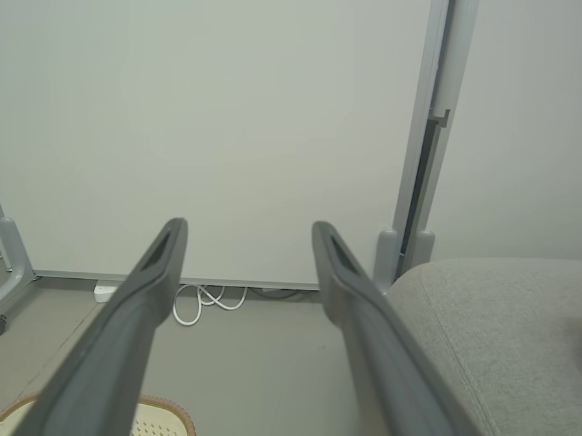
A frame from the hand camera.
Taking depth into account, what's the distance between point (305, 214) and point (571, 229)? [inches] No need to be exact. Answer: approx. 23 in
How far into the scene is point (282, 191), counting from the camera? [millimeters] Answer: approx. 706 mm
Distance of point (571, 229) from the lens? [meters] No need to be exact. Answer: approx. 0.76 m
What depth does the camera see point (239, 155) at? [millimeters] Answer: approx. 668 mm
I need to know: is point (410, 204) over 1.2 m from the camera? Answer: no
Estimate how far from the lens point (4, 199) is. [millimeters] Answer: approx. 709 mm
